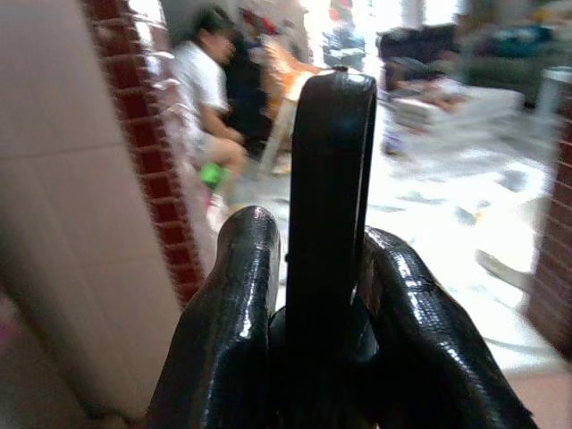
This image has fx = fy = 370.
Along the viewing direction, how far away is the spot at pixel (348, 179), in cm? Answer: 6.5 centimeters
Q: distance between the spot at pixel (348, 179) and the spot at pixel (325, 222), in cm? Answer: 0.9 centimeters
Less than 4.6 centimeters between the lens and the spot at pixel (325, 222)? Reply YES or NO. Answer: NO
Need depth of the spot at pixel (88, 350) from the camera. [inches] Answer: 34.3 inches
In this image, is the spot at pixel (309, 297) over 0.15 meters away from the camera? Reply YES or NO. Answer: NO
